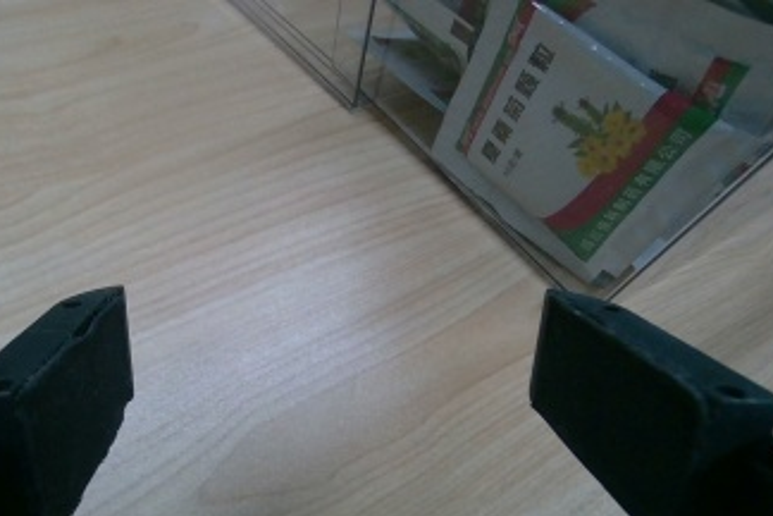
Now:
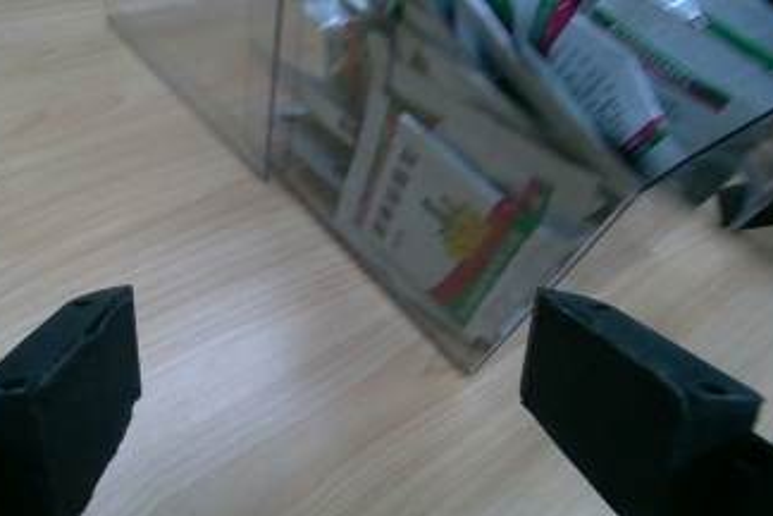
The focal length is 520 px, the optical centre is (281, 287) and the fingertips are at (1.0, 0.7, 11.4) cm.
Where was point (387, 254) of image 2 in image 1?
[497, 181]
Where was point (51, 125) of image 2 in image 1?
[125, 50]
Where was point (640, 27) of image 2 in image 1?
out of view
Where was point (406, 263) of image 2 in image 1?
[521, 189]
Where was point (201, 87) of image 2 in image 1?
[282, 17]
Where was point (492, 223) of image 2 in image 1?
[648, 125]
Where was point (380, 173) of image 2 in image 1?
[499, 82]
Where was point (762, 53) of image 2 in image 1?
out of view
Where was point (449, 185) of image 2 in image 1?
[593, 84]
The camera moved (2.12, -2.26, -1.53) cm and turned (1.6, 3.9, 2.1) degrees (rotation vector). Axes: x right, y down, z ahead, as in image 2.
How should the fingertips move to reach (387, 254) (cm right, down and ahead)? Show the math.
Same point in image 1: (497, 181)
Lens distortion: small
With the camera's turn undone = (497, 181) rotated by (-1.6, -3.9, -2.1) degrees = (452, 192)
Parallax in x = 452 - 387 = 65 px
Pixels from centre = 452 - 281 = 171 px
Depth = (focal length * move right - pixels from centre * move ahead) / parallax = (520 * 2.12 - 171 * (-1.53)) / 65 = (1102.4 - (-261.63)) / 65 = 1364.03 / 65 = 21.0 cm
Right of the camera = (x - centre x) * depth / focal length = (387 - 281) * 21.0 / 520 = 4.3 cm
Down from the camera = (y - centre y) * depth / focal length = (254 - 287) * 21.0 / 520 = -1.3 cm
From the fingertips = (right, down, depth) - fingertips = (4.3, -1.3, 21.0) - (1.0, 0.7, 11.4) = (3.3, -2.0, 9.6) cm
Would the fingertips close on that exact spot? no
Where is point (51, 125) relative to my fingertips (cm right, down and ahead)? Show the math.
Same point in image 1: (125, 50)
Lens distortion: small
With the camera's turn undone = (125, 50) rotated by (-1.6, -3.9, -2.1) degrees = (79, 69)
Parallax in y = 69 - 125 = -56 px
Pixels from centre = 69 - 287 = -218 px
Depth = (focal length * move down - pixels from centre * move ahead) / parallax = (520 * (-2.26) - (-218) * (-1.53)) / (-56) = (-1175.2 - 333.54) / (-56) = -1508.74 / (-56) = 26.9 cm
Right of the camera ≈ -12.1 cm
Down from the camera ≈ -8.5 cm
From the fingertips = (right, down, depth) - fingertips = (-12.1, -8.5, 26.9) - (1.0, 0.7, 11.4) = (-13.1, -9.2, 15.5) cm
Would the fingertips close on that exact spot? no
